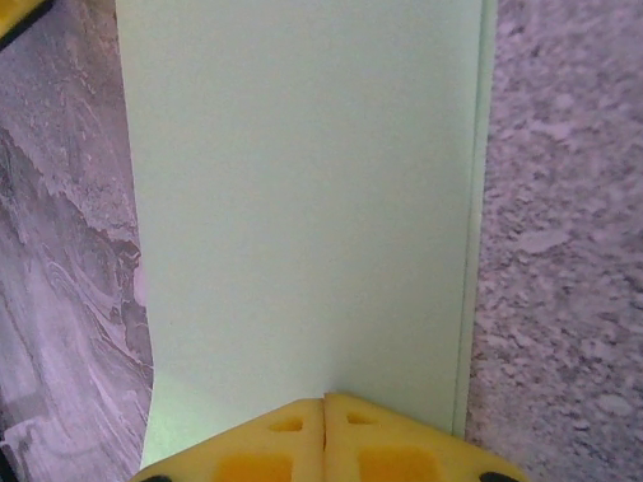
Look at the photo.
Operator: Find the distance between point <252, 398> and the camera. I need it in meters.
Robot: 0.115 meters.
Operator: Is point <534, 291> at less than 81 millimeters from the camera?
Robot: Yes.
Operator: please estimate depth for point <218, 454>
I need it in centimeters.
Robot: 7.0 centimeters.
